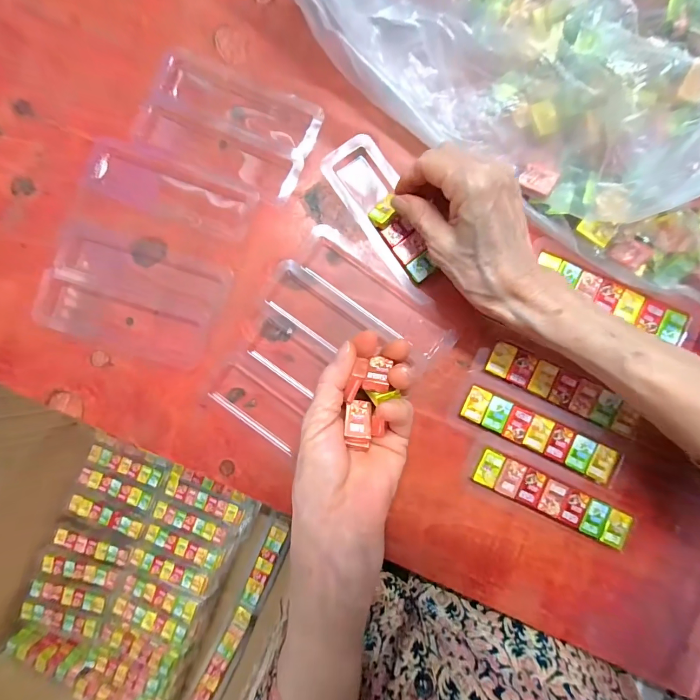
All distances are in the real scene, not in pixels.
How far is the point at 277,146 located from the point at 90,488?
597mm

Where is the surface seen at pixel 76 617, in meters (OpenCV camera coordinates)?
(-0.429, 0.420, 0.563)

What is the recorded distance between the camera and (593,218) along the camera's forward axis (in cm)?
26.5

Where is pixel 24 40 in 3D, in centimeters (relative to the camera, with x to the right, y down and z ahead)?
(-27.8, -26.4, 30.6)

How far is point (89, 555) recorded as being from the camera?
570mm

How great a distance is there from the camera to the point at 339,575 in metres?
0.195

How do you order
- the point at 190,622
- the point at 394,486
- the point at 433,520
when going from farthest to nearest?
the point at 190,622 → the point at 433,520 → the point at 394,486

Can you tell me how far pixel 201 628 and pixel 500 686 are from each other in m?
0.503

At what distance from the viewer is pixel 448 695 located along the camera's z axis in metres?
0.277

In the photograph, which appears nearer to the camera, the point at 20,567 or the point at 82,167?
the point at 82,167

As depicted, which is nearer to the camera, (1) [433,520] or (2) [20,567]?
(1) [433,520]

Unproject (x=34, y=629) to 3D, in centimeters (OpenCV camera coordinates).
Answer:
(-51.3, 45.5, 58.3)

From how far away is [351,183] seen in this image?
0.285 metres

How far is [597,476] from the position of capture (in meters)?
0.266

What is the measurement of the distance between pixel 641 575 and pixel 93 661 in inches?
29.17

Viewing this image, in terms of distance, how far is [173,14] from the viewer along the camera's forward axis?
0.974 ft

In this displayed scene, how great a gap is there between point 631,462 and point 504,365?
119 mm

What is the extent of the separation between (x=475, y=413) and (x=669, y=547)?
0.571ft

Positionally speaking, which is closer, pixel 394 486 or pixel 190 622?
pixel 394 486

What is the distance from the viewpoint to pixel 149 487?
57.2cm

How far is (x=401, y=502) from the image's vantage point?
0.909ft

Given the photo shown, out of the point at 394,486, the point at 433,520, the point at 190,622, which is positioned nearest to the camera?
the point at 394,486

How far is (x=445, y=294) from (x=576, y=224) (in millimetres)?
108
